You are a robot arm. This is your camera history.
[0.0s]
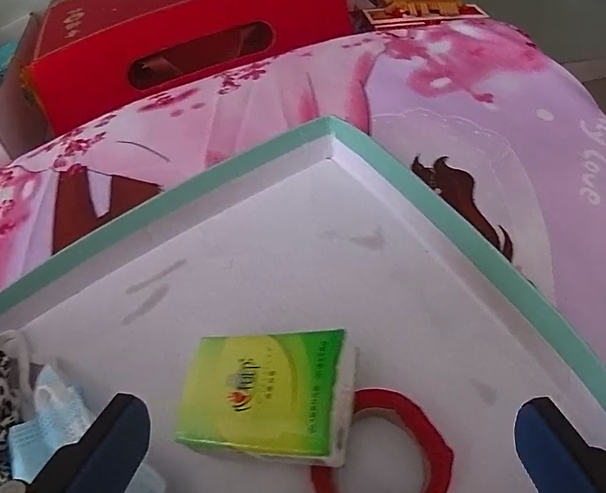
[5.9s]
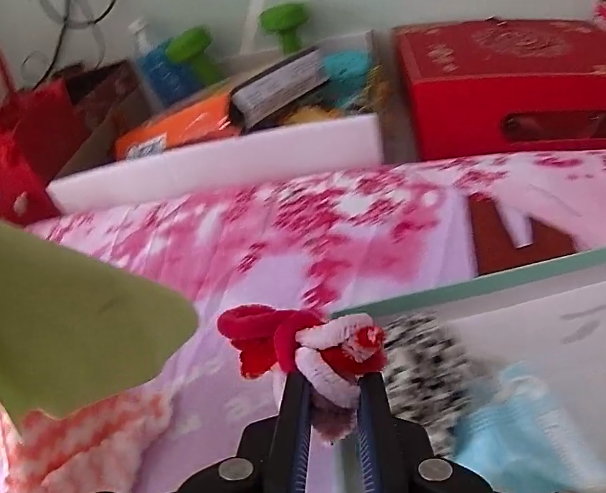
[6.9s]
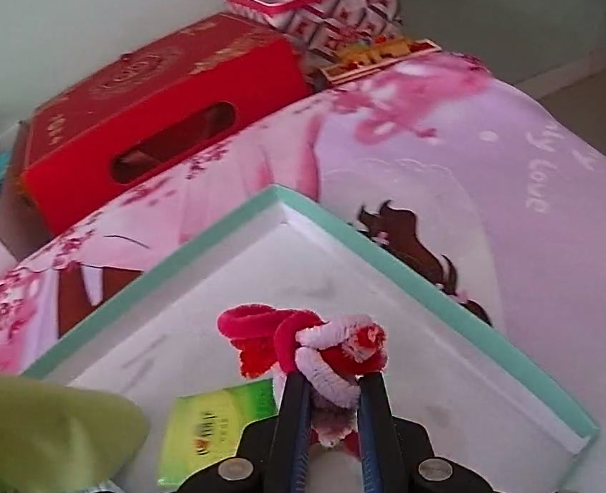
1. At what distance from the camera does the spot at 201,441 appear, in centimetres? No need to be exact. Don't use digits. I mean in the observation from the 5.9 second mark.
Twenty-four centimetres.
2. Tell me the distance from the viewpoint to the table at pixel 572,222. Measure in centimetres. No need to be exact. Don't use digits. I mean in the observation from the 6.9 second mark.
Twenty-three centimetres.
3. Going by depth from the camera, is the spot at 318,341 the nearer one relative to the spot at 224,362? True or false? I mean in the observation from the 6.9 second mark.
True.
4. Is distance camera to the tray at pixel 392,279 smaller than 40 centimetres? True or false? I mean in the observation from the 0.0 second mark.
True.
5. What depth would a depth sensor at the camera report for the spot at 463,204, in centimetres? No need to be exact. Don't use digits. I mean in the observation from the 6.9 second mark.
Twenty-six centimetres.
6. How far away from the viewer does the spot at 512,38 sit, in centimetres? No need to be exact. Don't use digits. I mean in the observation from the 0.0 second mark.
Thirty-four centimetres.
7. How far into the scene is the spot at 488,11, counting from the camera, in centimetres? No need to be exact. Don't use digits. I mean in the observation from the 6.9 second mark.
Eighty-five centimetres.
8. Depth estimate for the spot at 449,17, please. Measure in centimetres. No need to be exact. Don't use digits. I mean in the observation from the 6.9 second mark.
Eighty-two centimetres.
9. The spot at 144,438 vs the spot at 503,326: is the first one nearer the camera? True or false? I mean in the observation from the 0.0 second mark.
True.
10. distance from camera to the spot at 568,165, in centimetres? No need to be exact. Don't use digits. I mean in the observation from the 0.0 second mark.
Twenty-four centimetres.
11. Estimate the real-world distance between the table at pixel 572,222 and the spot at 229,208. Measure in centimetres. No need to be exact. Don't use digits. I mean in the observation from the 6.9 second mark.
Twenty-three centimetres.
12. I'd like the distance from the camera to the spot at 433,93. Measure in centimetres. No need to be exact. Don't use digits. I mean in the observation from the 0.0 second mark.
Twenty-nine centimetres.
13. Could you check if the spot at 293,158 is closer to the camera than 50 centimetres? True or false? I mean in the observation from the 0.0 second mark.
True.
